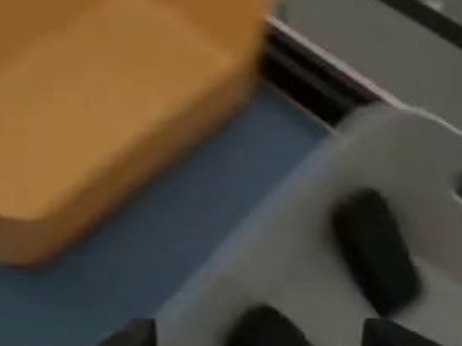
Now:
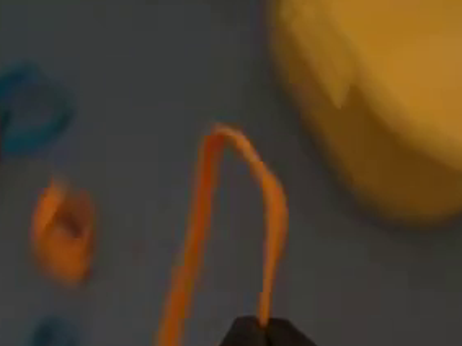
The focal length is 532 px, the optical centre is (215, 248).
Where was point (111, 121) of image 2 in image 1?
out of view
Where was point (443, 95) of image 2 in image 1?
[50, 156]
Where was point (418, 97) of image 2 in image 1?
[31, 163]
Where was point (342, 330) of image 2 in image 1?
out of view
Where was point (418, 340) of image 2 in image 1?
out of view
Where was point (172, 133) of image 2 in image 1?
out of view
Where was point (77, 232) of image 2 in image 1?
out of view
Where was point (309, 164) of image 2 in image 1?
out of view
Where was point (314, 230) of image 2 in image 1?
out of view
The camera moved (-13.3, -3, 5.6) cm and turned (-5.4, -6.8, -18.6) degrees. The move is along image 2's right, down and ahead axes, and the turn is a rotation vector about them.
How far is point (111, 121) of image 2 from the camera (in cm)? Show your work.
Same point in image 1: out of view, so can't triangulate
Depth ≈ 23.9 cm
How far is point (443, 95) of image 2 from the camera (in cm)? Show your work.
Same point in image 1: (50, 156)
Lens distortion: small
With the camera's turn undone = (50, 156) rotated by (5.4, 6.8, 18.6) degrees = (158, 69)
Disparity in x = 158 - 443 = -285 px
Pixels from centre = 158 - 215 = -57 px
Depth = (focal length × move right - pixels from centre × move ahead) / disparity = (532 × (-13.3) - (-57) × 5.6) / (-285) = (-7075.6 - (-319.2)) / (-285) = -6756.4 / (-285) = 23.7 cm
